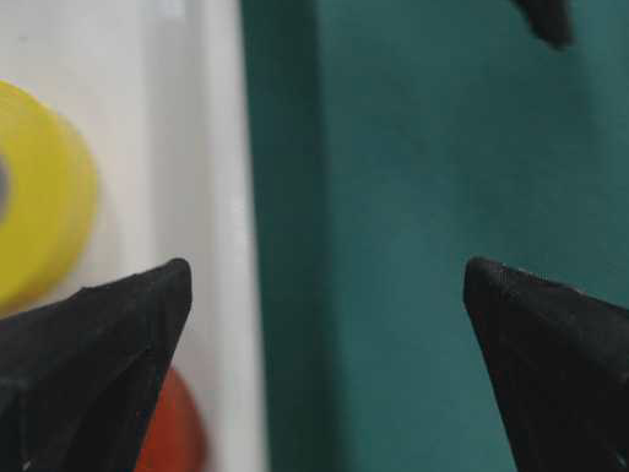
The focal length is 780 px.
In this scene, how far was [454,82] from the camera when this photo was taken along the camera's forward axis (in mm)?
228

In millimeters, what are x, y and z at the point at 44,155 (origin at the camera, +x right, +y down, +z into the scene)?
(-80, -24, 231)

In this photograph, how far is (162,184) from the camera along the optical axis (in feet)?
0.79

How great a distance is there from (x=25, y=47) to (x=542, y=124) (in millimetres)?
168

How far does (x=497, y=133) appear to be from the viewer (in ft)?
0.73

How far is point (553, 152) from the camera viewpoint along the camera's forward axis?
219mm

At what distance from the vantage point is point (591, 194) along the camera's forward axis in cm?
21.5

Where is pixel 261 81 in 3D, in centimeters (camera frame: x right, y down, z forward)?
(-1.6, -4.7, 24.0)

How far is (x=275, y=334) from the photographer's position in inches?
8.86

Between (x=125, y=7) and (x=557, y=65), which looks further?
(x=125, y=7)

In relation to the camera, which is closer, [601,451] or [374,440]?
[601,451]

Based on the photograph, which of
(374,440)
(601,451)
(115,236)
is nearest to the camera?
(601,451)

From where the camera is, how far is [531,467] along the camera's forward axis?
0.13 m

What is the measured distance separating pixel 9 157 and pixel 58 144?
0.02 meters

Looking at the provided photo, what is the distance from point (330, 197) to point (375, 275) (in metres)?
0.03

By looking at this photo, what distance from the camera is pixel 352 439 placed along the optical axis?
0.22 m

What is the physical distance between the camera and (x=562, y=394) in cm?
11.6

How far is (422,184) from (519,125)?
0.104 ft

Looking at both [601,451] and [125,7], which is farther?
[125,7]

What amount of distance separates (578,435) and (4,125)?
18.5 centimetres

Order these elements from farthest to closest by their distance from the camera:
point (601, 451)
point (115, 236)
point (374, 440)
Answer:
point (115, 236) → point (374, 440) → point (601, 451)

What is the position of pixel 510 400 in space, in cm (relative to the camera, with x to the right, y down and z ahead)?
(3.5, 2.9, 13.9)

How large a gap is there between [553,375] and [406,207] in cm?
11.1
